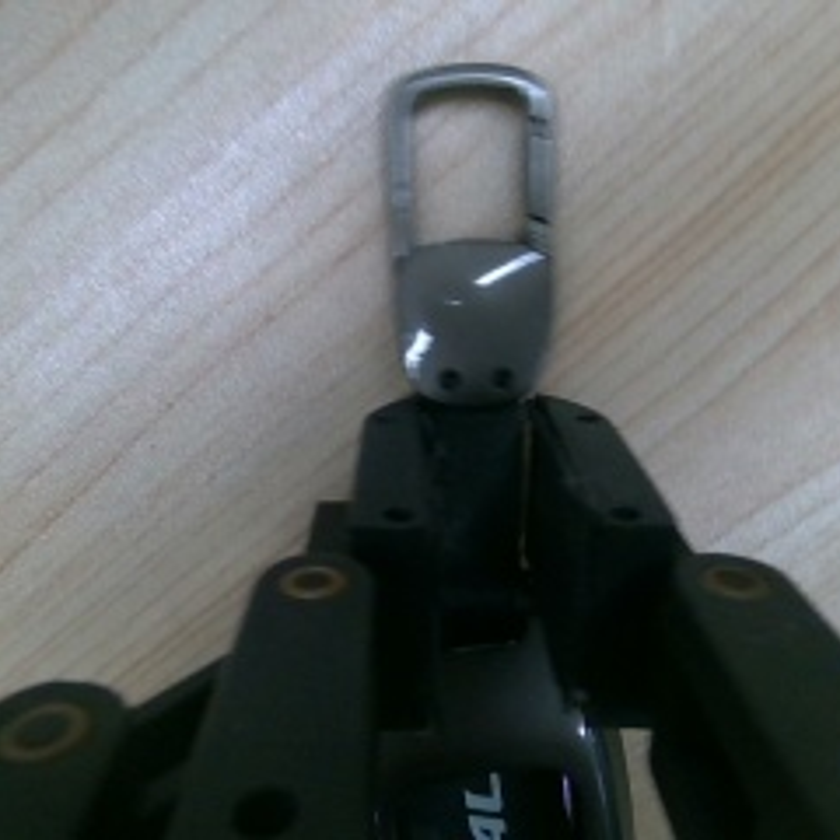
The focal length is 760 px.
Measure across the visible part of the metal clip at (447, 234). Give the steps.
Real size: about 2.2 cm
Edge pixels: (390, 234), (547, 234)
Size in pixels = 547 - 390 = 157 px
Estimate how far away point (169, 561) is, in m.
0.114
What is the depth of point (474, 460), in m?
0.090
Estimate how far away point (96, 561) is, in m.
0.113
